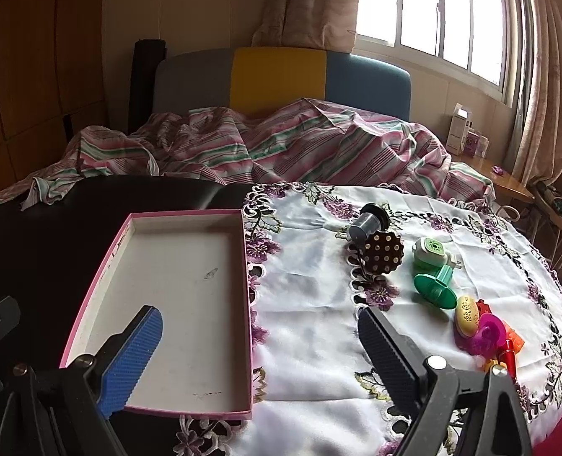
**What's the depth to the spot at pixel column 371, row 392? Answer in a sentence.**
Relative to the camera, the spot at pixel column 371, row 392 sits at a depth of 0.21 m.

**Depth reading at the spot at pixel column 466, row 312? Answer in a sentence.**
From the lens, the spot at pixel column 466, row 312 is about 0.27 m away.

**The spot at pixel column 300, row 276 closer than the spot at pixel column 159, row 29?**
Yes

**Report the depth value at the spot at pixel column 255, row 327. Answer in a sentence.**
The camera is separated from the spot at pixel column 255, row 327 by 0.26 m.

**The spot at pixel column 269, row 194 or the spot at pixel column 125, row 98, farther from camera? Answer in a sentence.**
Ranking the spot at pixel column 269, row 194 and the spot at pixel column 125, row 98 by depth, the farther comes out as the spot at pixel column 125, row 98.

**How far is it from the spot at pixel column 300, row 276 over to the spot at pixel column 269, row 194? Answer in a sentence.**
The Euclidean distance from the spot at pixel column 300, row 276 to the spot at pixel column 269, row 194 measures 0.22 m.

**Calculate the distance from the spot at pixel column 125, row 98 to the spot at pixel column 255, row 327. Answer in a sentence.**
Taking depth into account, the spot at pixel column 125, row 98 and the spot at pixel column 255, row 327 are 1.54 m apart.

